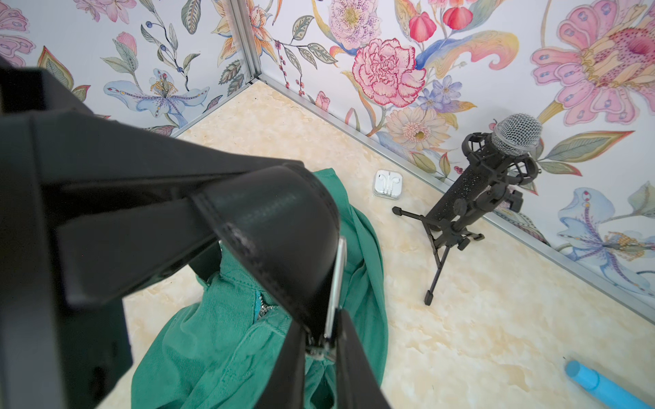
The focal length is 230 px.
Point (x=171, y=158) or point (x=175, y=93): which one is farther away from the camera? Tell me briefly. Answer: Of the two, point (x=171, y=158) and point (x=175, y=93), the farther is point (x=175, y=93).
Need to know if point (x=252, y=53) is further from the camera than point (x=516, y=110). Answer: yep
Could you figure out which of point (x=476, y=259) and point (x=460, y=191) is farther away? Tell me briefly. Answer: Of point (x=476, y=259) and point (x=460, y=191), the more remote from the camera is point (x=476, y=259).
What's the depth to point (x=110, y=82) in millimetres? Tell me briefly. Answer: The distance from the camera to point (x=110, y=82) is 499 millimetres.
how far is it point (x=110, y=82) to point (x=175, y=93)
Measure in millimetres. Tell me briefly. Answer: The distance separating point (x=110, y=82) and point (x=175, y=93) is roughly 139 millimetres.
